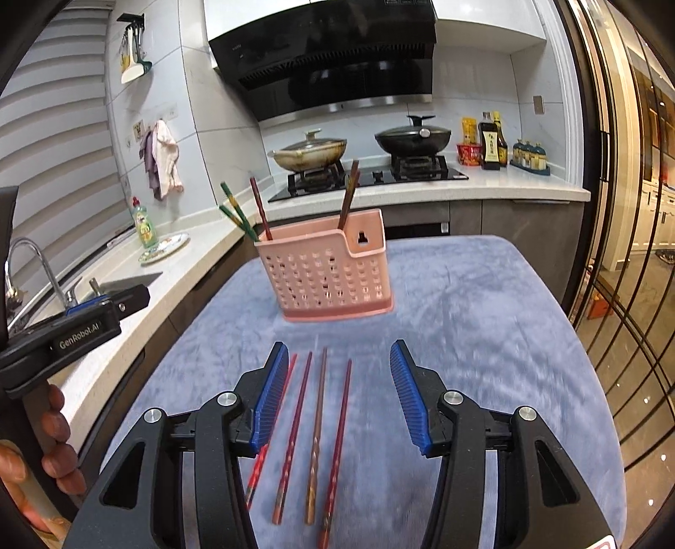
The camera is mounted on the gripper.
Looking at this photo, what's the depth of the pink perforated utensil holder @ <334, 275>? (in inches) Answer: 14.6 in or so.
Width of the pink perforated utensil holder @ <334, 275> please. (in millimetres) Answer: About 180 mm across.
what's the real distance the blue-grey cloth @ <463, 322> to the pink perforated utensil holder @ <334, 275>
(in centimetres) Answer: Approximately 19.9 cm.
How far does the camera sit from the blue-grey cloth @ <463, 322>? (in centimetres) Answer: Close to 34.3 cm.
